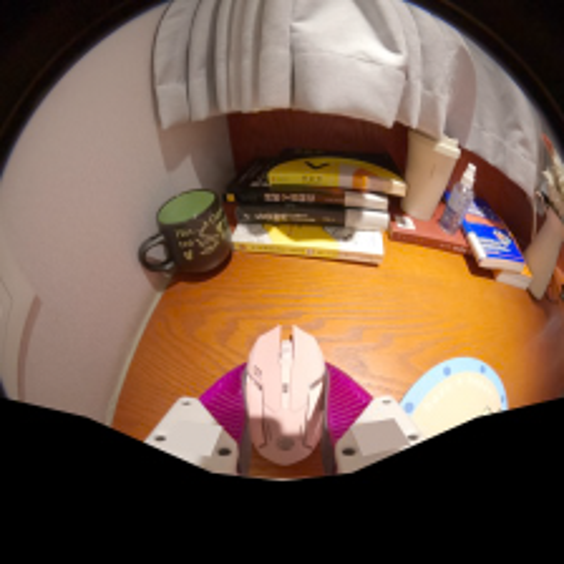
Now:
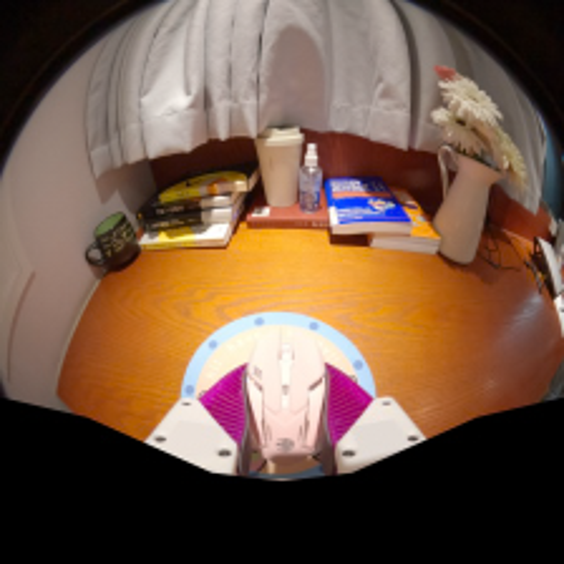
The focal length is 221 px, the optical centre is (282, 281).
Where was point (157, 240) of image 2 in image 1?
[267, 239]
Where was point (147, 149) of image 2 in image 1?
[309, 94]
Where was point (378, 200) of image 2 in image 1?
[499, 232]
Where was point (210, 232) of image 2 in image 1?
[359, 242]
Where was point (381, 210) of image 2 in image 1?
[506, 245]
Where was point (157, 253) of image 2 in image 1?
[266, 258]
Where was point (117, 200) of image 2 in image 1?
[188, 169]
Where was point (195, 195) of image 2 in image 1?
[331, 184]
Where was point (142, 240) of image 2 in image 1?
[237, 236]
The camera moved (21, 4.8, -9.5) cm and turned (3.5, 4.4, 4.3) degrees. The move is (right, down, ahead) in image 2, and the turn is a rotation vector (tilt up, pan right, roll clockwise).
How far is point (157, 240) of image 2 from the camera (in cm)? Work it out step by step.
Match in image 1: (267, 239)
Lens distortion: too large to triangulate
Depth by eye ≈ 39.4 cm
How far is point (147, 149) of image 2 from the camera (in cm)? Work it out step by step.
Match in image 1: (309, 94)
Lens distortion: too large to triangulate
Depth by eye ≈ 24.5 cm
